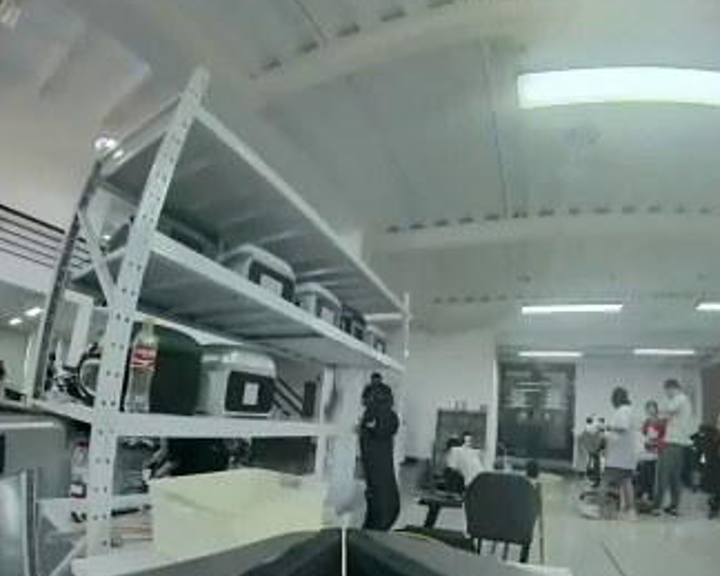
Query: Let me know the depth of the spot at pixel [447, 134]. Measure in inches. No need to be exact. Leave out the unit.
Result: 85
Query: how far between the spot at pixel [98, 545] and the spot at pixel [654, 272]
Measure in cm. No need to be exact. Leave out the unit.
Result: 481
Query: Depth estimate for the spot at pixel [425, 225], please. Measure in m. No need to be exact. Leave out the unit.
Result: 3.21
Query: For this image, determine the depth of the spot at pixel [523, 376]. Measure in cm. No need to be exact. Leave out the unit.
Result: 515
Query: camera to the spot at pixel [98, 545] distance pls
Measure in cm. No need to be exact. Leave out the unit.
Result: 44
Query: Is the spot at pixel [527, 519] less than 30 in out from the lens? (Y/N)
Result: N
